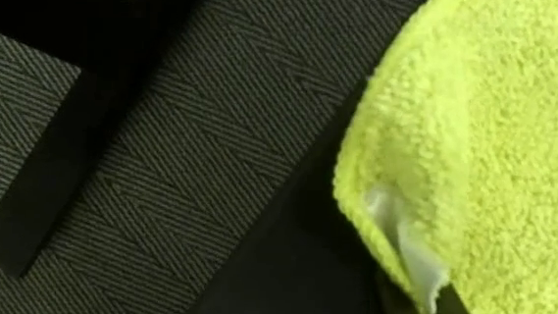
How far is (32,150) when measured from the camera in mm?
863

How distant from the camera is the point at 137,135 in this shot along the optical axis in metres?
0.916

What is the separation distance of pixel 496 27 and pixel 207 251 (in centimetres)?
76.7

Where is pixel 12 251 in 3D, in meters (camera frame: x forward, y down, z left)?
(0.871, 0.116, 0.325)

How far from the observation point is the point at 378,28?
88.6cm

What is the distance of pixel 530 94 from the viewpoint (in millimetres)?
173

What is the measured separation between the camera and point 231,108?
2.967 ft

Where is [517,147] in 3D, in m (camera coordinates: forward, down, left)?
(0.172, -0.002, -0.057)

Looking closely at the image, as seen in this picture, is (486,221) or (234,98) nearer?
(486,221)

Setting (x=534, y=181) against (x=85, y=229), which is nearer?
(x=534, y=181)

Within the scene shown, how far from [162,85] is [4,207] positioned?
24.3cm

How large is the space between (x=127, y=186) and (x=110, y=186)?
23mm

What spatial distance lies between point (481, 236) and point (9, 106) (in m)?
0.875

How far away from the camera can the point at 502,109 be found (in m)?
0.173

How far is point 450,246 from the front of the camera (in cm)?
16.7

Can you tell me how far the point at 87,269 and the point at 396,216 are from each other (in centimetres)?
82.0

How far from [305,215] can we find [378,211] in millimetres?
19

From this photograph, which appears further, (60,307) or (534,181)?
(60,307)

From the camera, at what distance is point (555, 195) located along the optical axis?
0.170 metres

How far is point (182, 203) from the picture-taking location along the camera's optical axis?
0.913 m

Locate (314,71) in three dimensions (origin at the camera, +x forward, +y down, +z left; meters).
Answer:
(0.894, -0.104, -0.043)
